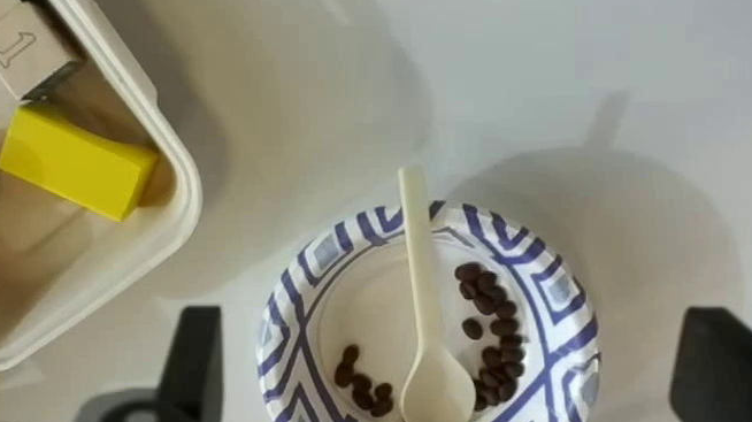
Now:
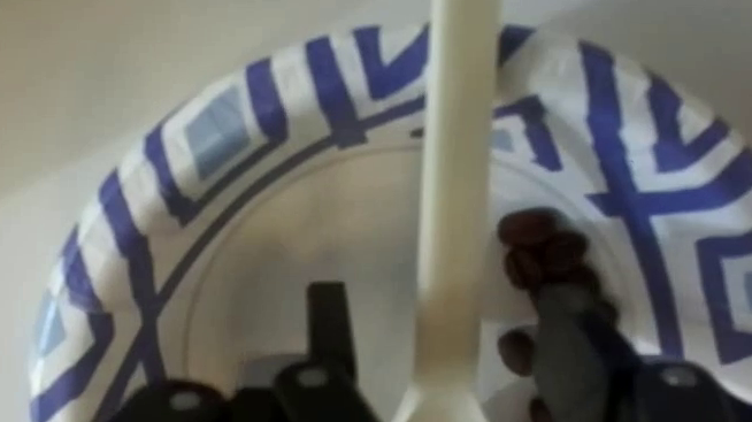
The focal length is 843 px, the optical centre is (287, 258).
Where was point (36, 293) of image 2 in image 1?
[257, 319]
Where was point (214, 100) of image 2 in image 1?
[323, 240]
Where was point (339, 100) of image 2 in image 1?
[372, 234]
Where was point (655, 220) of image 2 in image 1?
[514, 267]
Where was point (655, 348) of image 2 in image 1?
[532, 318]
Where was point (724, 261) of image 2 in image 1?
[540, 282]
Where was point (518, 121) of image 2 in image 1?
[449, 232]
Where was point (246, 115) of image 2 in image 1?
[336, 244]
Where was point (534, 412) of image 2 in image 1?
[482, 355]
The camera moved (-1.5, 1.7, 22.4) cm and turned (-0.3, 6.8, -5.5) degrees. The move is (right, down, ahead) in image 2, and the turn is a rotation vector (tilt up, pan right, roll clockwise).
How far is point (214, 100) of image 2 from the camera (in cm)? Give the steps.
Match in image 1: (323, 240)
Lens distortion: small
Corrected for the turn = (323, 240) rotated by (0.3, -6.8, 5.5) degrees = (225, 234)
Disparity in y = 234 - 100 = 134 px
Pixels from centre = 234 - 258 = -24 px
Depth = (focal length * move down - pixels from centre * move ahead) / disparity = (843 * 1.7 - (-24) * 22.4) / 134 = (1433.1 - (-537.6)) / 134 = 1970.7 / 134 = 14.7 cm
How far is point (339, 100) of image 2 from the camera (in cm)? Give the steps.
Match in image 1: (372, 234)
Lens distortion: small
Corrected for the turn = (372, 234) rotated by (0.3, -6.8, 5.5) degrees = (274, 233)
Disparity in y = 233 - 100 = 133 px
Pixels from centre = 233 - 258 = -25 px
Depth = (focal length * move down - pixels from centre * move ahead) / disparity = (843 * 1.7 - (-25) * 22.4) / 133 = (1433.1 - (-560)) / 133 = 1993.1 / 133 = 15.0 cm
